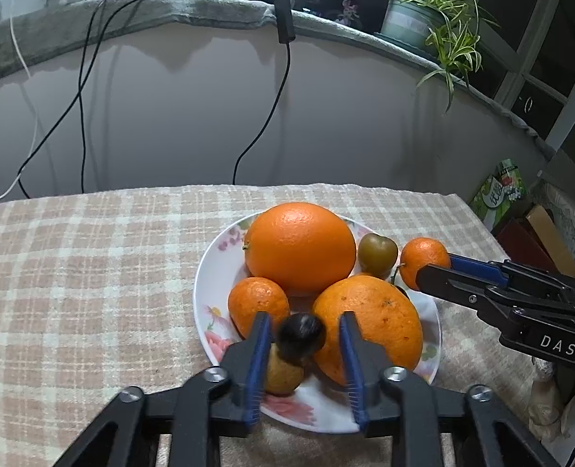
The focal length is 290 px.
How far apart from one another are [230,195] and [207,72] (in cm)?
19.1

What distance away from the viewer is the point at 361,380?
0.241 ft

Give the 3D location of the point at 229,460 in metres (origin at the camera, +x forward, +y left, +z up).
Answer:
(0.119, 0.034, -0.124)

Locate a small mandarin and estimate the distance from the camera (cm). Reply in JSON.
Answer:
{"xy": [423, 260], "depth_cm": 16.8}

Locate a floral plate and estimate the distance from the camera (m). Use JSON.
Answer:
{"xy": [218, 263], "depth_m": 0.187}

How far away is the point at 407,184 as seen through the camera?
624 mm

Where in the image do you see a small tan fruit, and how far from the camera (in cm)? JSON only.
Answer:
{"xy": [282, 375], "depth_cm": 12.9}

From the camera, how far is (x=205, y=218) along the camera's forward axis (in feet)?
0.84

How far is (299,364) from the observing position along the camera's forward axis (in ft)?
0.44

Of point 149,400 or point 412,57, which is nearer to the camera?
point 149,400

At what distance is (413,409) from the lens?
58 mm

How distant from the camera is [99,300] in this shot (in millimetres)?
169

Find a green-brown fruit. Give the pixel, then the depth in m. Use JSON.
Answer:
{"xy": [377, 254], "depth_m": 0.212}

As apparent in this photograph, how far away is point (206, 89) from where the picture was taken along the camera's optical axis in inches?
13.84

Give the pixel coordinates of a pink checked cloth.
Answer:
[53, 285]

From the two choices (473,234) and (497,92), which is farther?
(497,92)

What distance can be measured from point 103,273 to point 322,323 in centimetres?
16.7

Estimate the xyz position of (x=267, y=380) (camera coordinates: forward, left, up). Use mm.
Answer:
(129, 11, -73)

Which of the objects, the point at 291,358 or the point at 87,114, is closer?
the point at 291,358

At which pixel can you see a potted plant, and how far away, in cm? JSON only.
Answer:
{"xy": [427, 14], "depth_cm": 36.2}

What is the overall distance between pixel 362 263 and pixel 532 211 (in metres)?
0.73

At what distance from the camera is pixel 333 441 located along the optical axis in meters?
0.14
